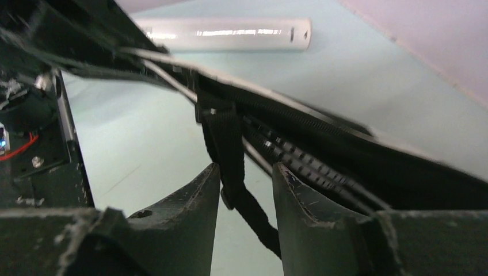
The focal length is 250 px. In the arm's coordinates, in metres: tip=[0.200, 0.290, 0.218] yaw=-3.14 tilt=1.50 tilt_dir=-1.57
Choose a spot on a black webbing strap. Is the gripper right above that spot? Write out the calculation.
Black webbing strap: pixel (217, 118)
Spot straight below the gripper: (244, 168)
Error right in the image ≈ -0.016 m
Error up in the image ≈ 0.017 m
Image right, in the arm's axes = (cos(yaw), sin(yaw)) = (cos(-3.14), sin(-3.14)) = (-1.000, -0.002)
Image up, in the arm's axes = (-sin(yaw), cos(yaw)) = (0.002, -1.000)
Move = error right × image right + error up × image up = -0.016 × (-1.000, -0.002) + 0.017 × (0.002, -1.000) = (0.016, -0.017) m
Target = tip + move = (0.200, 0.290) + (0.016, -0.017) = (0.216, 0.273) m
Distance to move = √(0.016² + (-0.017)²) = 0.023 m
Lined up (within 0.02 m)? 0.023 ≥ 0.02, so no
